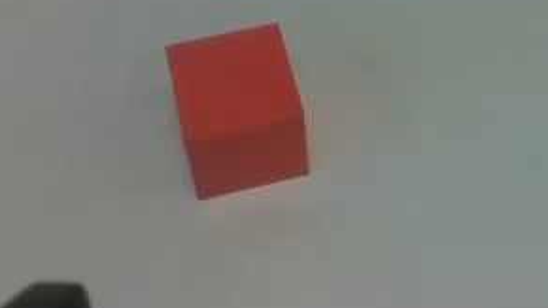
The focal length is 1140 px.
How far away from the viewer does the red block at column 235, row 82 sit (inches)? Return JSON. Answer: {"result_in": 15.2}
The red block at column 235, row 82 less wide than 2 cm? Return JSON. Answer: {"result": false}
